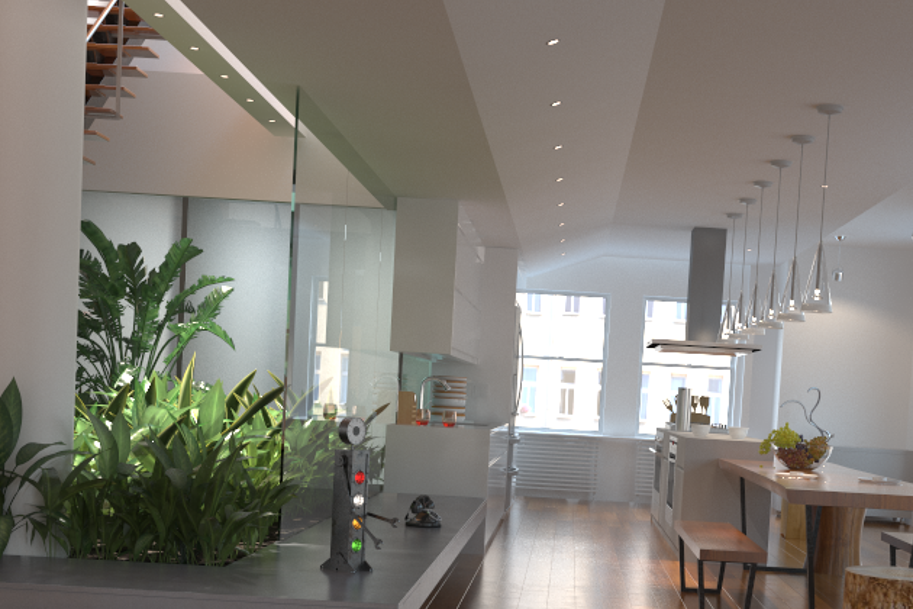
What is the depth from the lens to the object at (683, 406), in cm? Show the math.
Edge pixels: (683, 386), (683, 431)
Real span across the view ≈ 37.1 cm
Span in pixels = 431 - 386 = 45 px
Focal length ≈ 1290 px
Distance from the camera = focal length × real span / span in pixels = 1290 × 37.1 / 45 = 1063.5 cm
